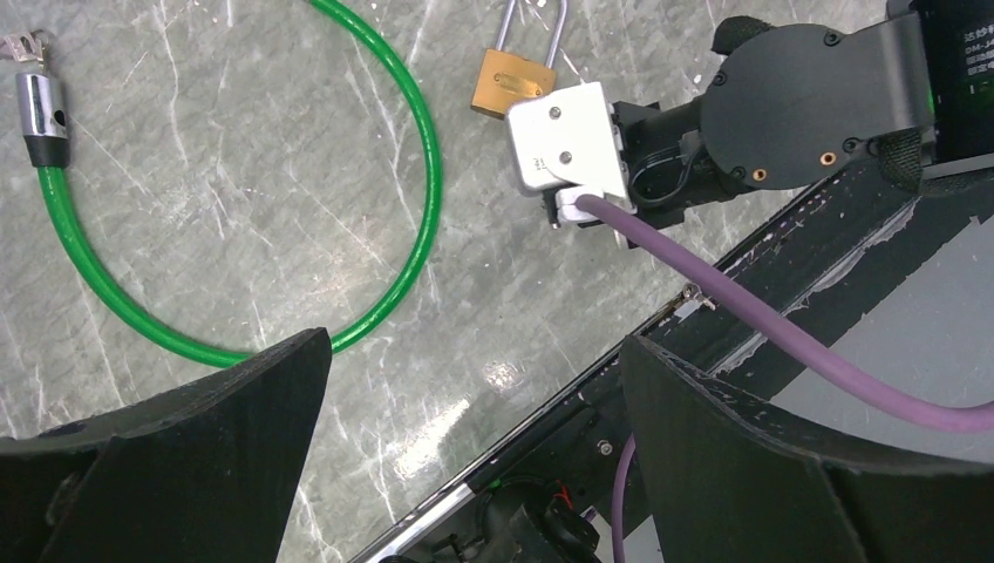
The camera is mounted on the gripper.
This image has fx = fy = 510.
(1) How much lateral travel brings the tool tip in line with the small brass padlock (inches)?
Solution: right: 0.7 inches
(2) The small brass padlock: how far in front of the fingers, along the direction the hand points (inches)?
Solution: 10.9 inches
